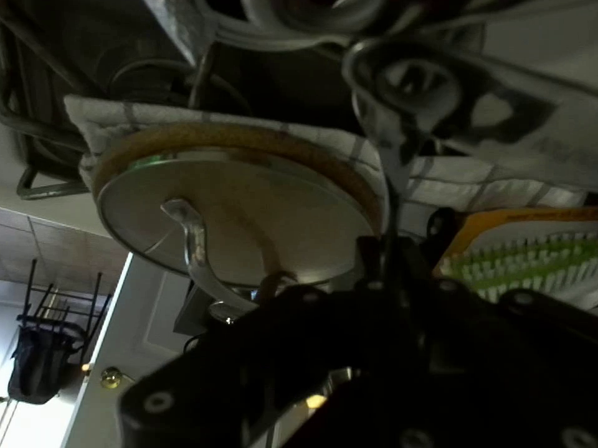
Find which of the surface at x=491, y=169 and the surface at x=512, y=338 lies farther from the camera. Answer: the surface at x=491, y=169
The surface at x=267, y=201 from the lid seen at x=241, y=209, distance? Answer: 1.6 cm
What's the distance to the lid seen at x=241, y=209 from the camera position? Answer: 24.9 cm
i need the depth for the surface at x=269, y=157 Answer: 22.4 cm
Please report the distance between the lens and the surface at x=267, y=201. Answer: 24.4 cm
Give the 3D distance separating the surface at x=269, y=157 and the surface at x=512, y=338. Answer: 15.2 cm
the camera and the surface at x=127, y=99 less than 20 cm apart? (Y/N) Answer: N
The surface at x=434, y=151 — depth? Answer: 23.4 cm
